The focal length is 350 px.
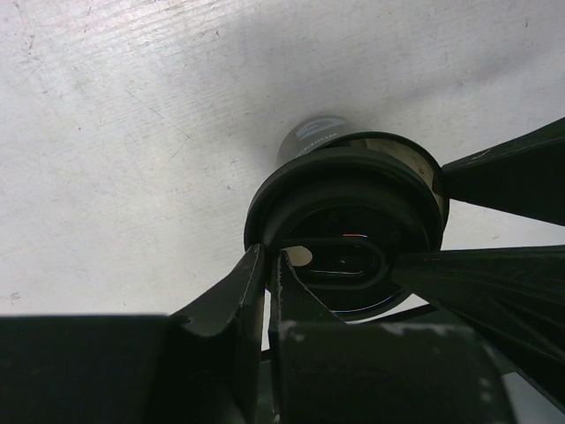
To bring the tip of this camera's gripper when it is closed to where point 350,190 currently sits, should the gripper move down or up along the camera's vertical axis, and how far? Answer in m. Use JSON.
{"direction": "up", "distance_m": 0.027}

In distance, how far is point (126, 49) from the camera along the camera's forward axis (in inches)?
7.88

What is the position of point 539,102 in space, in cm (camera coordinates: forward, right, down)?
(24.2, 18.3, -8.0)

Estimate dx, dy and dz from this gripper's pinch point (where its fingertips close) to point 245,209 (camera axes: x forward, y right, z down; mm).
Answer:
(110, -21, -22)

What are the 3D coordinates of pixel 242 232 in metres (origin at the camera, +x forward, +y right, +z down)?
(0.269, -0.030, 0.013)

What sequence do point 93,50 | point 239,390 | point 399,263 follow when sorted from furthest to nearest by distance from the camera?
point 93,50 → point 399,263 → point 239,390

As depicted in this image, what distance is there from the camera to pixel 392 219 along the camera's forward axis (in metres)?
0.134

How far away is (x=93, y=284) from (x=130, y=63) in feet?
0.573

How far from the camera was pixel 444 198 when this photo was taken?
0.162 meters

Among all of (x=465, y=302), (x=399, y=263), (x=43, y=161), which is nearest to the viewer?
(x=465, y=302)

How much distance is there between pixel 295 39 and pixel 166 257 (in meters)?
0.182

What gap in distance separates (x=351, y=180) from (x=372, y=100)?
0.120m

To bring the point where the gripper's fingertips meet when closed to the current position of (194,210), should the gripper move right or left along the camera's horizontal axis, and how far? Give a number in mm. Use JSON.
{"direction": "left", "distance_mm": 58}

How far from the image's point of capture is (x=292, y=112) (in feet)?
0.749

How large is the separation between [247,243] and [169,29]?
13.6cm

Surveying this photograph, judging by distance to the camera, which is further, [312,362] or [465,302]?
[465,302]

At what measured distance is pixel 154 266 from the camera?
275 millimetres

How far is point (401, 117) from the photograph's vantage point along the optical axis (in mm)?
238

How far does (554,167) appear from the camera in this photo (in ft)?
0.431

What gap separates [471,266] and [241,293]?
0.075 metres

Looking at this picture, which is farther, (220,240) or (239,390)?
(220,240)

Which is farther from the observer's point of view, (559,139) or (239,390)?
(559,139)

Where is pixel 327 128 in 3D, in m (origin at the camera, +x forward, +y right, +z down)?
(0.188, 0.026, -0.047)

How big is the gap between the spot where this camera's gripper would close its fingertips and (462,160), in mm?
98

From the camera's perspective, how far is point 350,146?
145 mm

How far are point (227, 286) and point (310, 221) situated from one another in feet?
0.167

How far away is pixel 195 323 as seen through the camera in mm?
70
